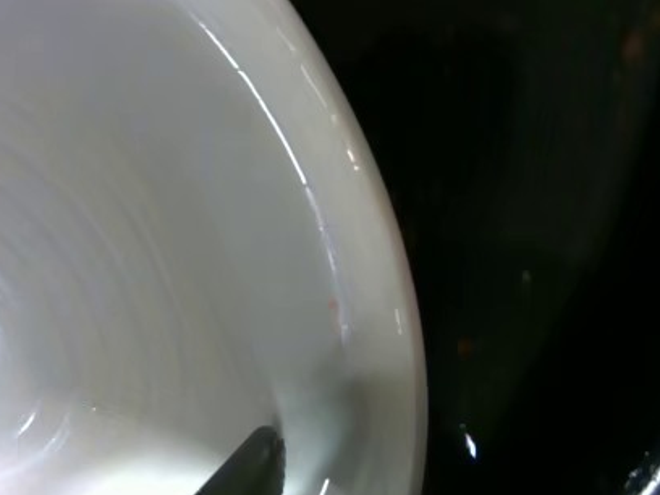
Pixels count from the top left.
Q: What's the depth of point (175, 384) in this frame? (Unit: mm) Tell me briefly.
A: The distance from the camera to point (175, 384) is 97 millimetres.
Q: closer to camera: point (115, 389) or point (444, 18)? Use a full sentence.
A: Point (115, 389) and point (444, 18) differ in depth, and the closer of them is point (444, 18).
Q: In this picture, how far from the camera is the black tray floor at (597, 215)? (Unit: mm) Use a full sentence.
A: The estimated depth of the black tray floor at (597, 215) from the camera is 79 millimetres.
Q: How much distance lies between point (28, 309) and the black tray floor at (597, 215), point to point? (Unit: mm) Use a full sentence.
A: From point (28, 309) to the black tray floor at (597, 215) it is 100 millimetres.
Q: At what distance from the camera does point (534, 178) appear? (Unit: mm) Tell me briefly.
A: The camera is separated from point (534, 178) by 80 millimetres.
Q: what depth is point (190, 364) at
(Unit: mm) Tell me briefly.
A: The photo places point (190, 364) at a depth of 96 millimetres.
